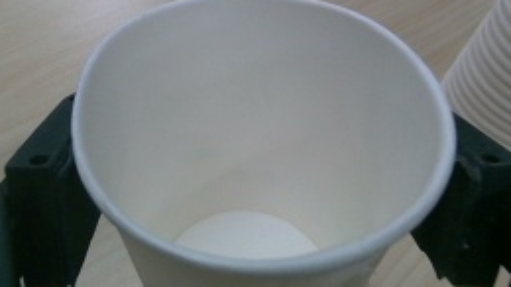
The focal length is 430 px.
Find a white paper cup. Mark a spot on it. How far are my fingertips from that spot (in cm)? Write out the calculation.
Where the fingertips would meet: at (239, 115), depth ≈ 11.4 cm
White paper cup: at (264, 126), depth ≈ 11.0 cm
Ahead = object depth - fingertip depth = 11.0 - 11.4 = -0.4 cm
Right of the fingertips ≈ 0.6 cm
Down from the fingertips ≈ 0.3 cm
Straight-line distance = √(ahead² + right² + down²) = √((-0.4)² + 0.6² + 0.3²) = 0.8 cm
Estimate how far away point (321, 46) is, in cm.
9.1
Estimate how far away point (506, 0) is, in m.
0.18
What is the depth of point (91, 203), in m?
0.08
